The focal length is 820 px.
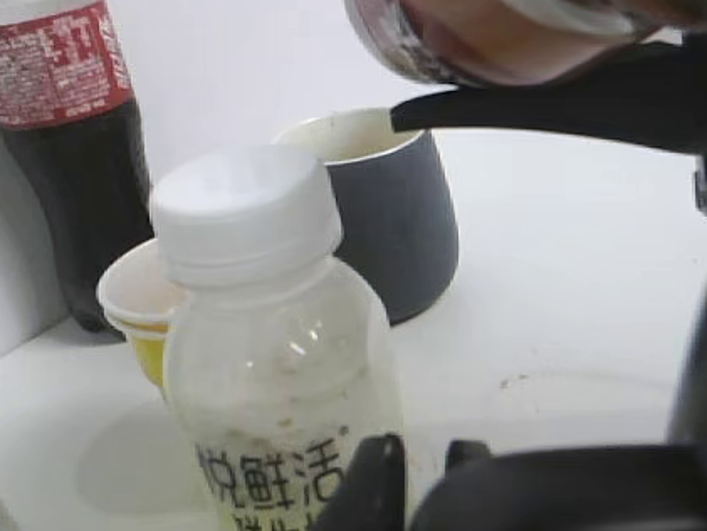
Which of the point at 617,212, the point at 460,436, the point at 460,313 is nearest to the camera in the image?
the point at 460,436

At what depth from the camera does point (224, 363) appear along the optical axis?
0.19m

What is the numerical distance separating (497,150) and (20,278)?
32.6 cm

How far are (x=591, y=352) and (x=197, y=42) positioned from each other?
31.3 centimetres

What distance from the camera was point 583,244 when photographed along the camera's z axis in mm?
439

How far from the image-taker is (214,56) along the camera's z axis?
531 mm

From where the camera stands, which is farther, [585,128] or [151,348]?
[151,348]

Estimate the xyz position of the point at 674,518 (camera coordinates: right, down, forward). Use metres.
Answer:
(0.028, 0.022, 0.070)

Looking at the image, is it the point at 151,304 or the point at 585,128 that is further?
the point at 151,304

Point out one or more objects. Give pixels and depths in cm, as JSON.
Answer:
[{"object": "dark grey mug", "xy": [390, 212], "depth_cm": 37.8}]

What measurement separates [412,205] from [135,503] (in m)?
0.17

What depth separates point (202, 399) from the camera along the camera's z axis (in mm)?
187

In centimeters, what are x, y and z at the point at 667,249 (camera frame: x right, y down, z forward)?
(16.2, -0.8, 41.8)

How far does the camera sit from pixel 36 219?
441 millimetres

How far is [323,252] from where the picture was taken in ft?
0.61

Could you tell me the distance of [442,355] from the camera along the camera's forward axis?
1.204ft

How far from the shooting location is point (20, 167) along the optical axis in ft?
1.35

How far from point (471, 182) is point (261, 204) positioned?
15.19 inches
